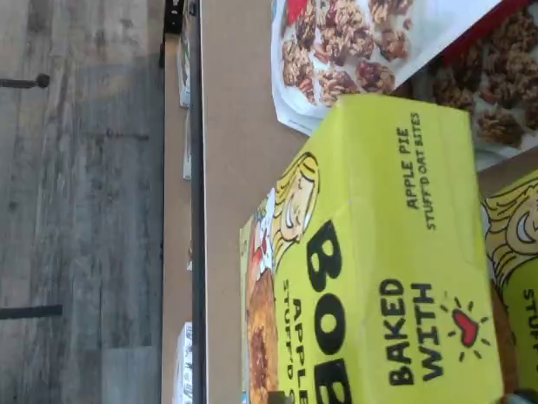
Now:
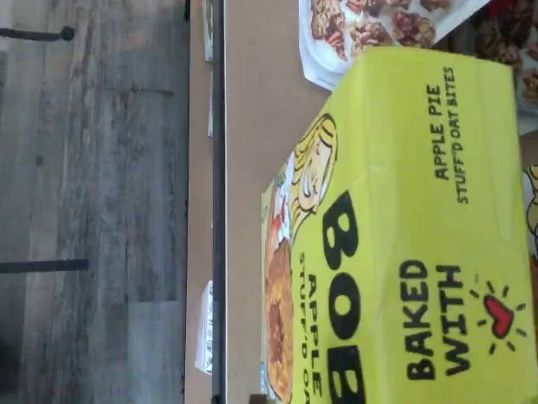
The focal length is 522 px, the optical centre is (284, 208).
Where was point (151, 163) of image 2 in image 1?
[126, 206]
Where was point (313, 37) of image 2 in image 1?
[285, 84]
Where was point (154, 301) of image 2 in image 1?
[128, 347]
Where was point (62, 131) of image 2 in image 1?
[36, 177]
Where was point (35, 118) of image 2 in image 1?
[8, 164]
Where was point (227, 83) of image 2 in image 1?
[204, 126]
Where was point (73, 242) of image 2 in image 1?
[46, 288]
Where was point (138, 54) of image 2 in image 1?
[113, 100]
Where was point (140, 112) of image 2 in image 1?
[115, 157]
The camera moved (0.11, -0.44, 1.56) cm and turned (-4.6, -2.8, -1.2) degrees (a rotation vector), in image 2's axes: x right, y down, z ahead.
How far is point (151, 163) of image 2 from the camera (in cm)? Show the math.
Match in image 1: (126, 206)
Lens distortion: small
With the camera's turn undone = (126, 206) rotated by (4.6, 2.8, 1.2) degrees = (153, 161)
Disparity in x = 153 - 151 = 2 px, too small to triangulate
Depth by eye ≈ 103.8 cm
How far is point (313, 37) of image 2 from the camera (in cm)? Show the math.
Match in image 1: (285, 84)
Lens distortion: small
With the camera's turn undone = (285, 84) rotated by (4.6, 2.8, 1.2) degrees = (314, 39)
Disparity in y = 39 - 37 = 2 px, too small to triangulate
Depth by eye ≈ 29.7 cm
